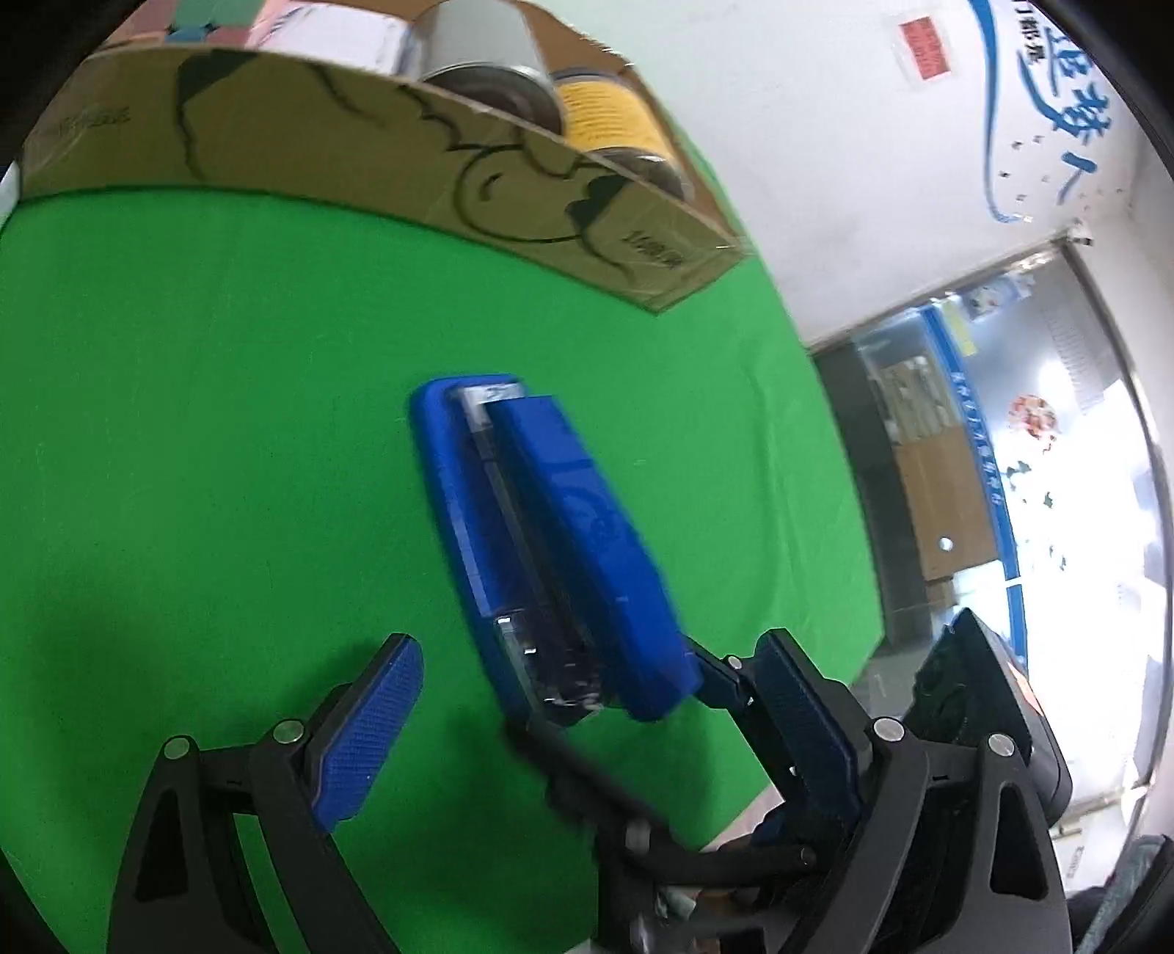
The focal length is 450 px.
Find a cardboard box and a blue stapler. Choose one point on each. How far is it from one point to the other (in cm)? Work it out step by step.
Cardboard box: pixel (642, 246), depth ≈ 22.6 cm
Blue stapler: pixel (572, 621), depth ≈ 14.9 cm
Gap across the image ≈ 19.0 cm
Depth gap = 22.6 - 14.9 = 7.7 cm
Distance = √(gap across the image² + depth gap²) = √(19.0² + 7.7²) = 20.5 cm
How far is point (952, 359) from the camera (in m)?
1.751
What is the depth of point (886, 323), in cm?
200.8
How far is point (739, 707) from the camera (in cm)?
14.8
